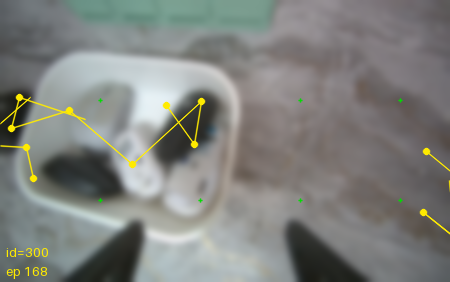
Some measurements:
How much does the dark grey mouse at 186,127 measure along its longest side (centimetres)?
9.2 centimetres
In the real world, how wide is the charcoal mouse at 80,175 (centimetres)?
4.2 centimetres
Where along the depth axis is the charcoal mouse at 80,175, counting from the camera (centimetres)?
17.6 centimetres
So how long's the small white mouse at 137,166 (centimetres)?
9.2 centimetres
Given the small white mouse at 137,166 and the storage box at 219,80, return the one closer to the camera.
the storage box
